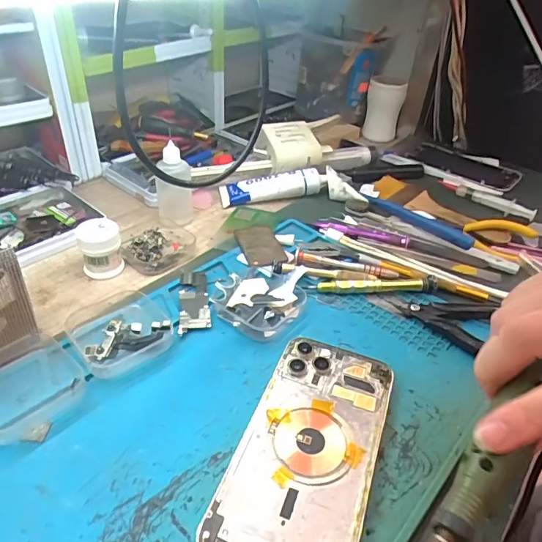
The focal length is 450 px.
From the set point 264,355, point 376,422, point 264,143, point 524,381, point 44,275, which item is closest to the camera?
point 524,381

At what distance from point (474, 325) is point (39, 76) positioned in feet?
1.517

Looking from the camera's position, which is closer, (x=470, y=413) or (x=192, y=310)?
(x=470, y=413)

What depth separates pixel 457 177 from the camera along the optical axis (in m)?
0.577

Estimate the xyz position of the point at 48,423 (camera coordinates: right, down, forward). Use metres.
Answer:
(-0.135, 0.093, 0.274)

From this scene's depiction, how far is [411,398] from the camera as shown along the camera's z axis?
1.022 ft

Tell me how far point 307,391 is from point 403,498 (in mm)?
83

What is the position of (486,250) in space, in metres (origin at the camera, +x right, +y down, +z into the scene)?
(0.213, -0.020, 0.447)

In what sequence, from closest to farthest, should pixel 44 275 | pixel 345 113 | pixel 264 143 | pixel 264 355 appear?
pixel 264 355 → pixel 44 275 → pixel 264 143 → pixel 345 113

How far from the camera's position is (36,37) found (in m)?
0.414

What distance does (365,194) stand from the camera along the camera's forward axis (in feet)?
1.687

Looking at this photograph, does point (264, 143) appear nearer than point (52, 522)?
No

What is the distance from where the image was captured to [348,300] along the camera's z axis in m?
0.385

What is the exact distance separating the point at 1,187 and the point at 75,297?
191 millimetres

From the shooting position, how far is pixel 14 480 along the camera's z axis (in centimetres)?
24.9

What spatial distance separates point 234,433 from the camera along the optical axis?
0.282 metres

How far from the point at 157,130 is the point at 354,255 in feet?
1.055

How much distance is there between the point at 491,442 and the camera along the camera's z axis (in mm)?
195

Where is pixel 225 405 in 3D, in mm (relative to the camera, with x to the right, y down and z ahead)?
(-30, 88, 297)

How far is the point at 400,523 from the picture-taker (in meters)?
0.245

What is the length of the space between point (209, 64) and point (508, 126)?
0.419m

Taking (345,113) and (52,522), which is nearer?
(52,522)

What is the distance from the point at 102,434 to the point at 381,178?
16.77 inches
